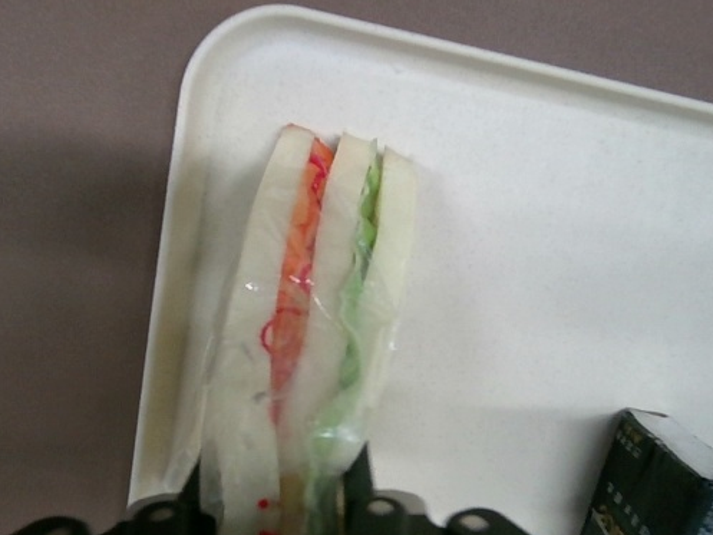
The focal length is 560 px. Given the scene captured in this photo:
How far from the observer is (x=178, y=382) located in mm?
216

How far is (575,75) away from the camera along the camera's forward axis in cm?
20.0

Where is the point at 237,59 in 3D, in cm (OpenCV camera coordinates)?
(-4.1, -7.2, 19.5)

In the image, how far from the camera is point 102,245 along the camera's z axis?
0.677 feet

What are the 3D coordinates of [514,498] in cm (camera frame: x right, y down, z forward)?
(6.7, 9.8, 23.1)

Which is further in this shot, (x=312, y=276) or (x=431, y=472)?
(x=431, y=472)

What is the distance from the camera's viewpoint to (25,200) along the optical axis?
0.202 metres

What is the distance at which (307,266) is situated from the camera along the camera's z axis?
140mm

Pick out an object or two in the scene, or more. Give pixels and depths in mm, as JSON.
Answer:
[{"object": "dark box", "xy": [672, 519], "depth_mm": 178}, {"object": "sandwich", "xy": [313, 362], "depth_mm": 128}, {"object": "tray", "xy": [586, 276], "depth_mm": 215}]

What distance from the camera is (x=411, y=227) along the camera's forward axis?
0.171m

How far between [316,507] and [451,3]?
171mm

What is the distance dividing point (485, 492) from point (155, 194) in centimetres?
17.8

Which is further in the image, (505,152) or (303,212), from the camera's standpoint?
(505,152)

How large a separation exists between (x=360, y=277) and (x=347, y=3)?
0.109m

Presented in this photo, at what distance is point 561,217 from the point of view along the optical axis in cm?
21.1

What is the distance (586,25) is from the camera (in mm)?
202

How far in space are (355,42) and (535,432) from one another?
167 mm

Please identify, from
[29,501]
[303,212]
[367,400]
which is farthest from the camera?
[29,501]
